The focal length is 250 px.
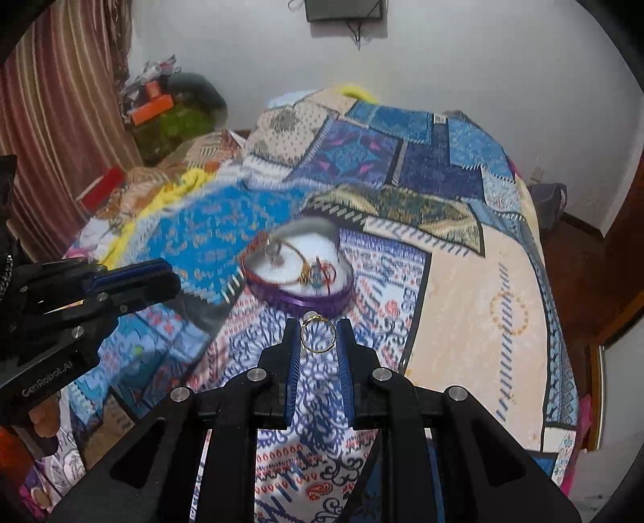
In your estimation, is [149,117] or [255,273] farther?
[149,117]

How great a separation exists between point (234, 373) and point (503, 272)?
12.21 inches

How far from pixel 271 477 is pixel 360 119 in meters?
0.76

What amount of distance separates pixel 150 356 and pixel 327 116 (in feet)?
2.15

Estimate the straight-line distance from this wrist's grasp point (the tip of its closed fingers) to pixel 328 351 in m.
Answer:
0.07

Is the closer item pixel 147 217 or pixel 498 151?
pixel 147 217

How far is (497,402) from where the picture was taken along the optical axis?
0.475 feet

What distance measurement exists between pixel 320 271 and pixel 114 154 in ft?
6.33

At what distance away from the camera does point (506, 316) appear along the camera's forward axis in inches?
7.90

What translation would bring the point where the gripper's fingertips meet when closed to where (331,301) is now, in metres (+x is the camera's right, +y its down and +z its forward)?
(0.014, -0.008, 0.073)

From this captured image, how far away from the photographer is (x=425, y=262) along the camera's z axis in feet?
0.82

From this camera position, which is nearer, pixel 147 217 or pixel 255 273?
pixel 255 273

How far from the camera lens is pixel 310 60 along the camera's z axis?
1053mm

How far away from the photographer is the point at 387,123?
619 millimetres

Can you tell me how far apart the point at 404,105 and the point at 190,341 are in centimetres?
145.2

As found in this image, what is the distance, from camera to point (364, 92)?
1.13m

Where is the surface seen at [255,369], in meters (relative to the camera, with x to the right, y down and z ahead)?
(-0.020, 0.036, 0.079)

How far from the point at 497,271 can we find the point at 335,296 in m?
0.21

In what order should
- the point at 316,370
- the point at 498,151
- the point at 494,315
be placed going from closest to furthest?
1. the point at 316,370
2. the point at 494,315
3. the point at 498,151

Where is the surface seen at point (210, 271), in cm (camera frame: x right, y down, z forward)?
(-11.8, 0.6, 26.7)

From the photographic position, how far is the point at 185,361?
7.80 inches

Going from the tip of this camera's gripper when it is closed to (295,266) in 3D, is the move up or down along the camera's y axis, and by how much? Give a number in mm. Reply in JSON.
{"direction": "up", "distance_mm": 36}

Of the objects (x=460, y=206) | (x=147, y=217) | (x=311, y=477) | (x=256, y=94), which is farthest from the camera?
(x=256, y=94)

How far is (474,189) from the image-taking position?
0.45 m

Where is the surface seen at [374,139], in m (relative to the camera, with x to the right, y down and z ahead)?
(0.145, -0.300, 0.527)

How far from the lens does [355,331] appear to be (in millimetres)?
207

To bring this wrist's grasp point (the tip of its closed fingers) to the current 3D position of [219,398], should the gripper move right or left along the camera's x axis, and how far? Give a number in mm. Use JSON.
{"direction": "left", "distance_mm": 32}
